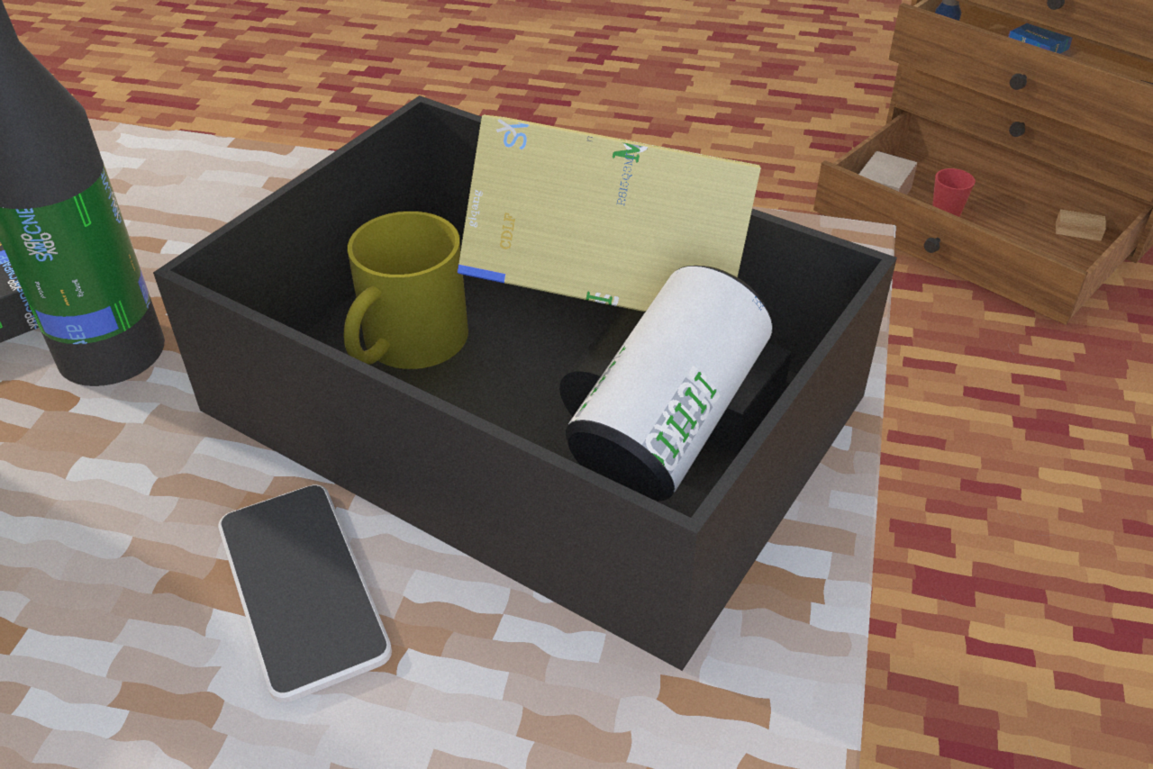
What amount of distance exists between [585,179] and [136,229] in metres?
0.460

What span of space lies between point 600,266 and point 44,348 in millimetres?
435

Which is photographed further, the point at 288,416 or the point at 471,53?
the point at 471,53

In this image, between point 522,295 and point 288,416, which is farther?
point 522,295

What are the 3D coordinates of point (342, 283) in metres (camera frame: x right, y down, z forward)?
(-0.176, -0.076, 0.833)

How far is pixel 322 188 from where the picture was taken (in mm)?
773

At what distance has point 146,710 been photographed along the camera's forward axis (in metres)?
0.595

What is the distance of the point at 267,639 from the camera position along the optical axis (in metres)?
0.617

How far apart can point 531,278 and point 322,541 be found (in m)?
0.203

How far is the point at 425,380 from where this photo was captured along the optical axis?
778 mm

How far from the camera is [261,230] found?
0.737 metres

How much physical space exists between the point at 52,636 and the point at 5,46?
0.340 m

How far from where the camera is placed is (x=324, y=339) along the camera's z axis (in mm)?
811

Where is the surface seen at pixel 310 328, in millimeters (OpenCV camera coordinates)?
(-198, -42, 820)

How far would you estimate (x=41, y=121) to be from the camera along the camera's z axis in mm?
656

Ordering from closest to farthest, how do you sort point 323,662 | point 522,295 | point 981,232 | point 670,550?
point 670,550 < point 323,662 < point 522,295 < point 981,232

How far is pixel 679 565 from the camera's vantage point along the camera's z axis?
0.552 m
